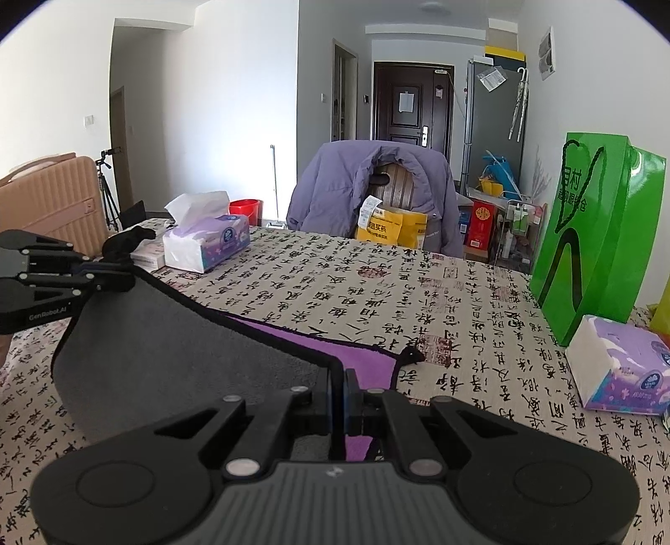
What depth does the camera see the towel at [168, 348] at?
Approximately 19.3 cm
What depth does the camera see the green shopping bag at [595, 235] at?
Approximately 26.3 cm
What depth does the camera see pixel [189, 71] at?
Approximately 241.3 cm
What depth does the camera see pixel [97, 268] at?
Approximately 21.6 cm
